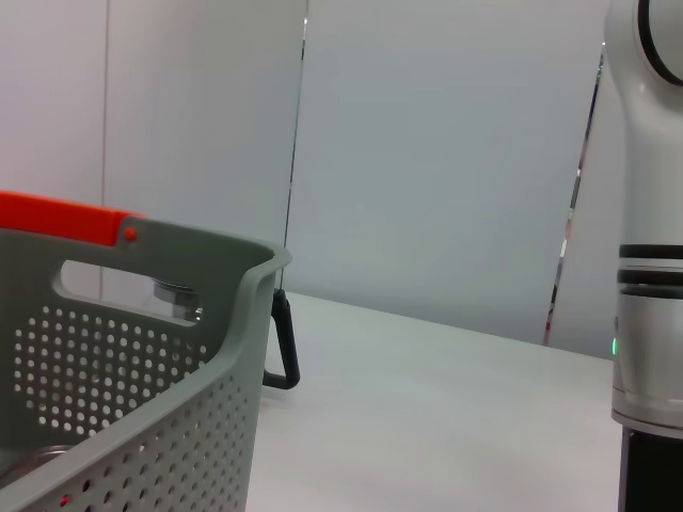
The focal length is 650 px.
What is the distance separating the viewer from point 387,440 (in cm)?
56.3

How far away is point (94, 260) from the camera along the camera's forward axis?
0.43 m

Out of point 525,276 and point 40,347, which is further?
point 525,276

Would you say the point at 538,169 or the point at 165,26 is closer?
the point at 165,26

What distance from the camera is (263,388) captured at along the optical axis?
63.7 cm

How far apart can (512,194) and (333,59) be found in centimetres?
30.9

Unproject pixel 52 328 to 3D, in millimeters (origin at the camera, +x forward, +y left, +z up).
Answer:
(441, 189, -46)

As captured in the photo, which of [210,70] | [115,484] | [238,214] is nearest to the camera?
[115,484]

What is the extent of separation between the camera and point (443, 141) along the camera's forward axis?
35.01 inches

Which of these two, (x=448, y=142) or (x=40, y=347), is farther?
(x=448, y=142)

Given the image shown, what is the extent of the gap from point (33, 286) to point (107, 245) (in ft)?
0.21

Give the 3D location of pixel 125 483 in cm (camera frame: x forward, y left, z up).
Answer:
(24.5, 7.8, -8.4)

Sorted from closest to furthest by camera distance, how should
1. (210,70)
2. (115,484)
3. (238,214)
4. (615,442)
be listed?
(115,484) < (615,442) < (210,70) < (238,214)

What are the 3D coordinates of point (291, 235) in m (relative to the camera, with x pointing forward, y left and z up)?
(0.973, 0.064, 0.037)

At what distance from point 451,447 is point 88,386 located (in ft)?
0.99

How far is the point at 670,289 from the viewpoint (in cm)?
32.1

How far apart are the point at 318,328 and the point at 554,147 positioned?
0.39 metres

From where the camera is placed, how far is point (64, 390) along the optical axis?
1.466 ft

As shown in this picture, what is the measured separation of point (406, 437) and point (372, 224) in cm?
42.2

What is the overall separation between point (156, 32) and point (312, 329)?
0.39 metres

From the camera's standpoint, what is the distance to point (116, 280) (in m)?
0.63

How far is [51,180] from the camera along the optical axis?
20.65 inches

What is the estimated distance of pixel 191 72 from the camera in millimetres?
680
